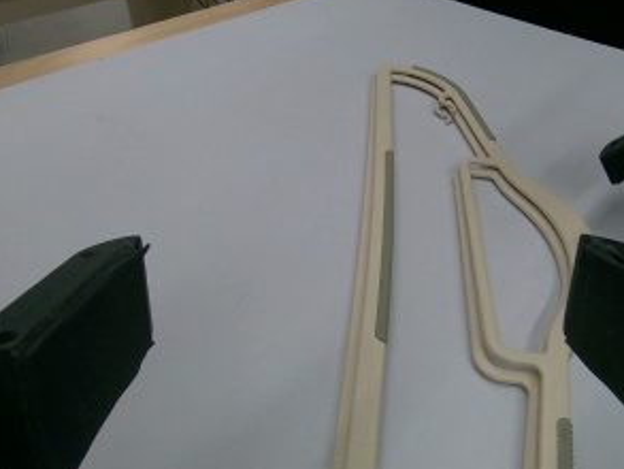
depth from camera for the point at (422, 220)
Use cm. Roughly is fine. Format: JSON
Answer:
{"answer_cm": 27}
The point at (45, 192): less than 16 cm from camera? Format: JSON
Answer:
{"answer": false}
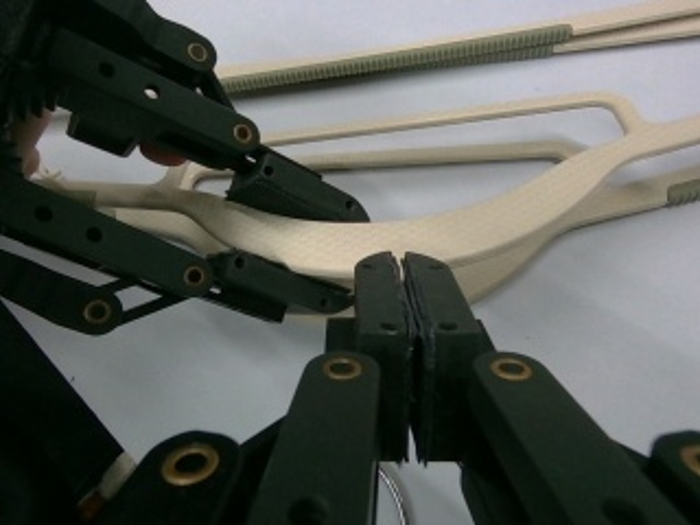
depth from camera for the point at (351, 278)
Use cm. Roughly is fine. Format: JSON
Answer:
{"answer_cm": 11}
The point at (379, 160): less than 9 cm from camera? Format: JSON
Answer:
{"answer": false}
